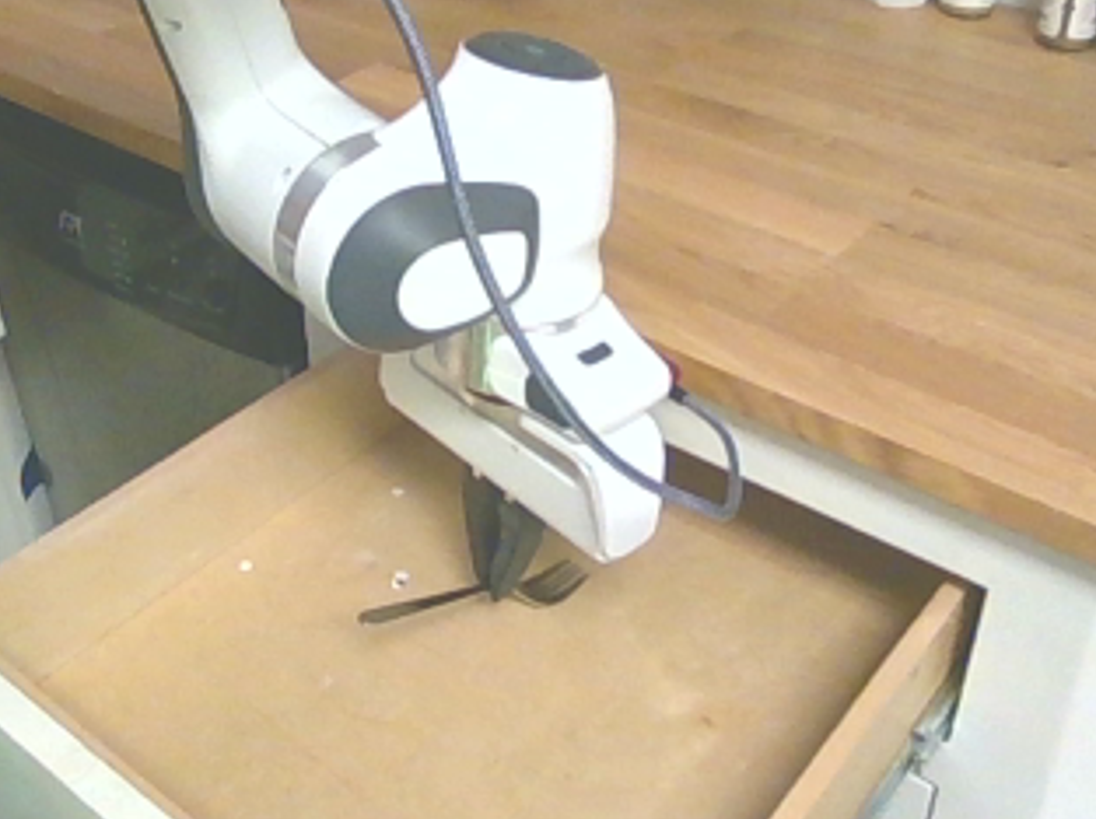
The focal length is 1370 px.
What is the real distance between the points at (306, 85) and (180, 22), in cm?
8.1
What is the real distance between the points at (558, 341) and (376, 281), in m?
0.133
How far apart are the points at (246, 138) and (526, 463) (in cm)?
23.0
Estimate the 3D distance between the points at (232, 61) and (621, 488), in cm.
28.3
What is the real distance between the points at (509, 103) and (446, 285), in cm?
9.0
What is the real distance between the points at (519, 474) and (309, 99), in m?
0.233
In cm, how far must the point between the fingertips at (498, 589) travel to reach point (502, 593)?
1.6
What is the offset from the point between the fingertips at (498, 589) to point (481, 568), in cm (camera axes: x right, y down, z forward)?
-1.1, -1.5, -1.2
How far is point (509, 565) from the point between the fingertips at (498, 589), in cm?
3.8
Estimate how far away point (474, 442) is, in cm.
76.9
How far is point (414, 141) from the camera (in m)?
0.615
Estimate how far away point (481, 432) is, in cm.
76.1
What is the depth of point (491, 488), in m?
0.783
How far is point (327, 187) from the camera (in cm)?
61.0
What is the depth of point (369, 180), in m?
0.601
